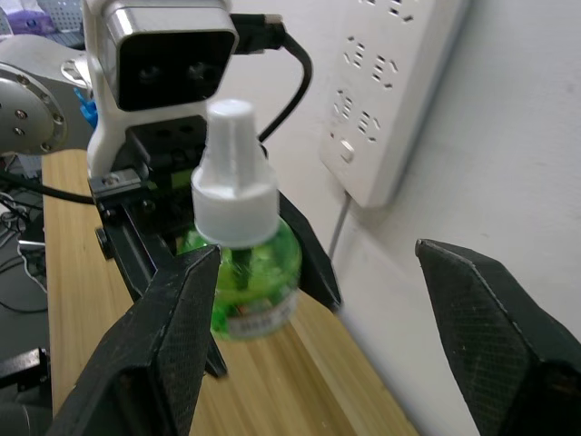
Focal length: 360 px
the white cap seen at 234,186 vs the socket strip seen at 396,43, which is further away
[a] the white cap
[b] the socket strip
b
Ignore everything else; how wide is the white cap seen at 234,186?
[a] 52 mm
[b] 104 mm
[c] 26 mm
c
